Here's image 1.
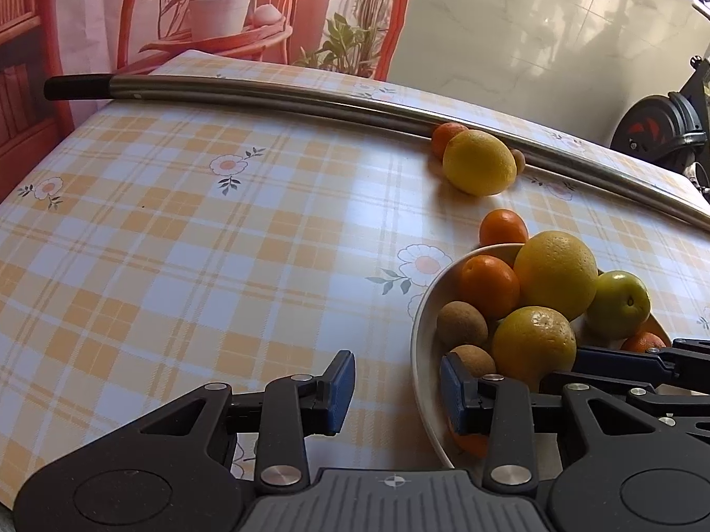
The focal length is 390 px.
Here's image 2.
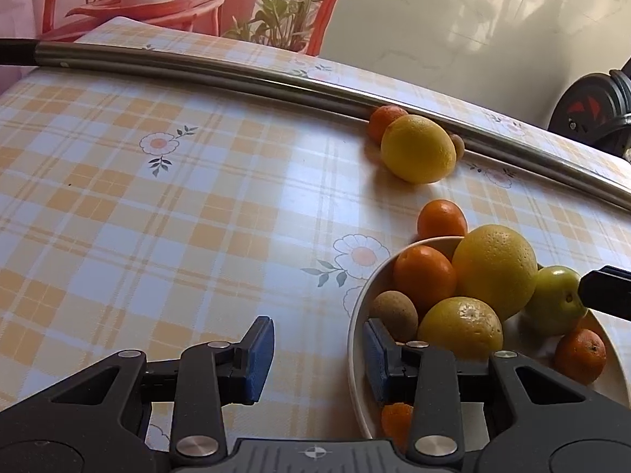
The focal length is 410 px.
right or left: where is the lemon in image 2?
Right.
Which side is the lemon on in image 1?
Right.
